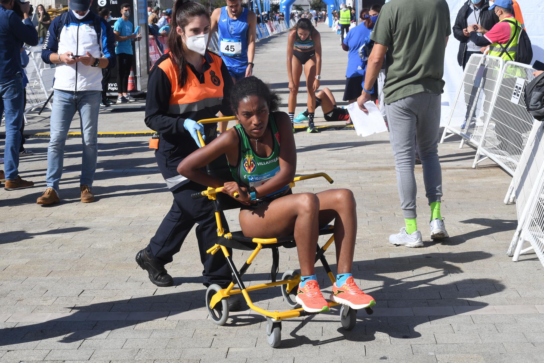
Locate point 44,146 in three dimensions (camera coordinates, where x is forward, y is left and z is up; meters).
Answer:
(9.64, 3.49, 0.54)

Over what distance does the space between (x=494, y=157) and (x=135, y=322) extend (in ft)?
16.2

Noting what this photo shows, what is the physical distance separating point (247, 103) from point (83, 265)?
78.9 inches

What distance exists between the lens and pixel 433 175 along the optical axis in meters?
4.98

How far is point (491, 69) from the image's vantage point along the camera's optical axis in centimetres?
788

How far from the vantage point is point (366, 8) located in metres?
13.4

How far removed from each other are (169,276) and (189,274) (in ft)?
0.82

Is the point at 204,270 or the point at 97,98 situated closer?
the point at 204,270

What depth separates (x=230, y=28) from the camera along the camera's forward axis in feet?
27.8

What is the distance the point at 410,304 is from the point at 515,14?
6.75m

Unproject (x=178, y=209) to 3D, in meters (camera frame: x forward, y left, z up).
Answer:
(4.02, 0.60, -0.18)

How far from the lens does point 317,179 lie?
7.29 metres

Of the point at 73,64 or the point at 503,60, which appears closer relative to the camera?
the point at 73,64

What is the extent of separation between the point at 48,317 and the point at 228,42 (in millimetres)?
5441

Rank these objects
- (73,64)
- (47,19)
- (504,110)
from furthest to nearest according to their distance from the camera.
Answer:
(47,19), (504,110), (73,64)

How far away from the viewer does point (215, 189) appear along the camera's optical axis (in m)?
3.49

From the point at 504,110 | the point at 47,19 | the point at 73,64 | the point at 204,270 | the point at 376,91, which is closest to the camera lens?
the point at 204,270

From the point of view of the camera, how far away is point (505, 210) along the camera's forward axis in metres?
5.71

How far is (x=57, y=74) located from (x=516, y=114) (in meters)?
4.89

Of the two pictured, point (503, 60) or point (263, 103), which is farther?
point (503, 60)

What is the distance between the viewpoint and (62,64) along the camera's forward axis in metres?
6.29

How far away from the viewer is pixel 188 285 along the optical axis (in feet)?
14.0

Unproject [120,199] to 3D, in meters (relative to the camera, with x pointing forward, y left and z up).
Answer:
(6.54, 1.57, -0.18)
